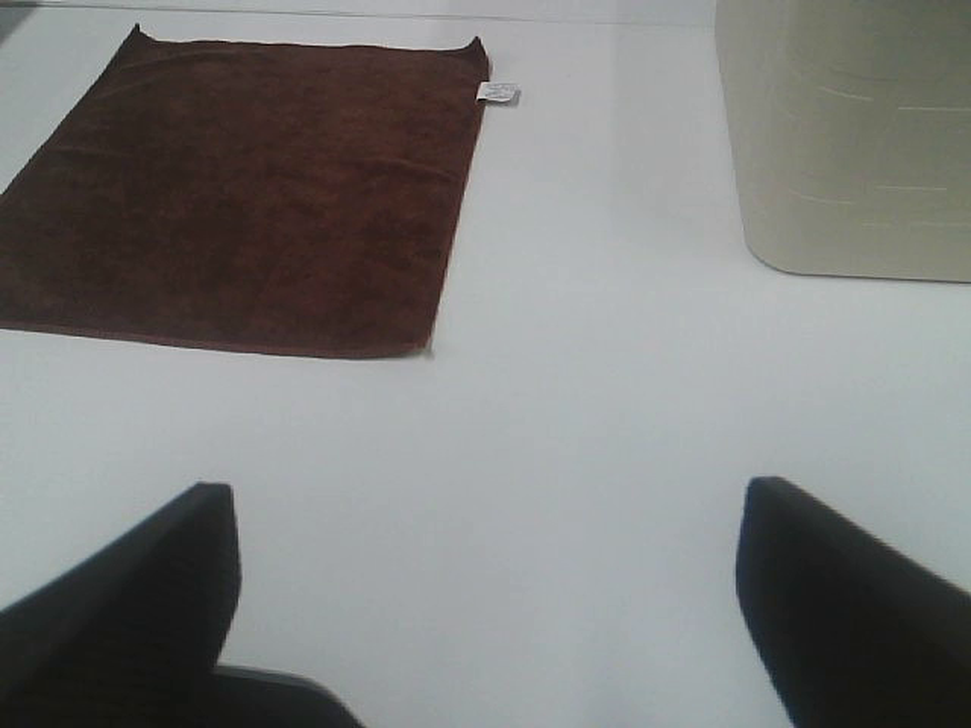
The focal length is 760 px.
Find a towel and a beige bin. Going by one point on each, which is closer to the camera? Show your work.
Towel: pixel (245, 190), depth ≈ 53.1 cm
Beige bin: pixel (850, 137), depth ≈ 38.5 cm
Comparison: 38.5 < 53.1
Answer: beige bin
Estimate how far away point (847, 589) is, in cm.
9.0
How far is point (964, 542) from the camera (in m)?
0.36
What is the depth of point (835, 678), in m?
0.09
